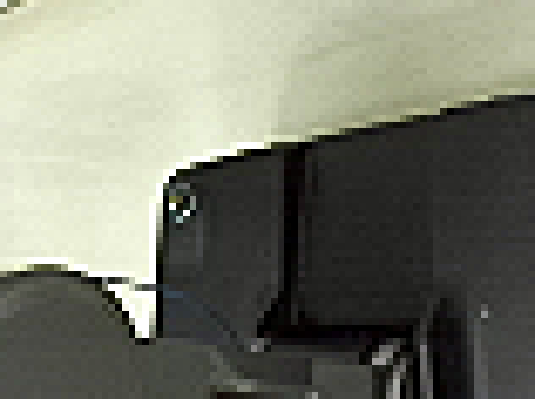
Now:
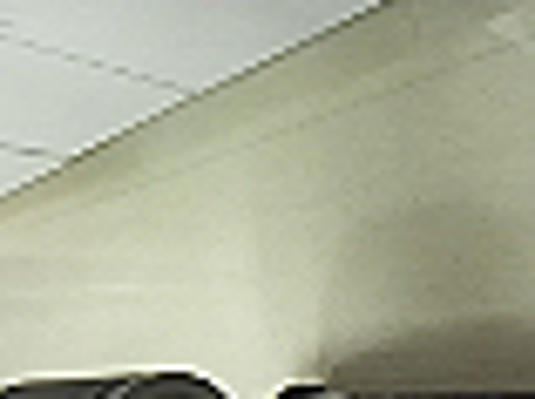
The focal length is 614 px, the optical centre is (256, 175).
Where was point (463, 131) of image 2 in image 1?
out of view
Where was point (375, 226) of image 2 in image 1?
[333, 24]
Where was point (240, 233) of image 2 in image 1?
[206, 44]
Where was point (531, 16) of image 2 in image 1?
out of view
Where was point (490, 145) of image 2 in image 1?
out of view
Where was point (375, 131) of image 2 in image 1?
out of view
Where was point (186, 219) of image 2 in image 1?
[153, 37]
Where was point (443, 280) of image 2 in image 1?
[389, 65]
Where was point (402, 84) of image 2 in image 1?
out of view
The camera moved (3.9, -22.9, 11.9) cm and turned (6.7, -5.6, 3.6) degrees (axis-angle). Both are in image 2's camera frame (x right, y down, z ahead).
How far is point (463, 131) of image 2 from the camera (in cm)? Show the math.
Same point in image 1: out of view, so can't triangulate
Depth by eye ~ 87.7 cm
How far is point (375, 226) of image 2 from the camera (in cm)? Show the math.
Same point in image 1: (333, 24)
Lens distortion: small
With the camera's turn undone = (333, 24) rotated by (-6.7, 5.6, -3.6) degrees = (385, 90)
Shift in y = 90 - 226 = -136 px
Pixels from centre = 90 - 175 = -85 px
Depth = (focal length * move down - pixels from centre * move ahead) / shift = (614 * (-22.9) - (-85) * 11.9) / (-136) = (-14060.6 - (-1011.5)) / (-136) = -13049.1 / (-136) = 95.9 cm
